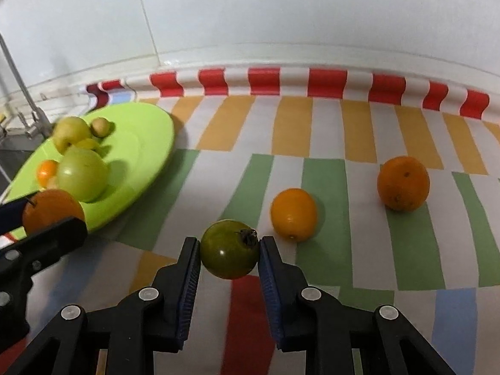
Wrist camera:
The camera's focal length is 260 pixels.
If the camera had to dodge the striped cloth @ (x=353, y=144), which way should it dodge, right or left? left
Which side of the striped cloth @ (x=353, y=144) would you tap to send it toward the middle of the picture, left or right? right
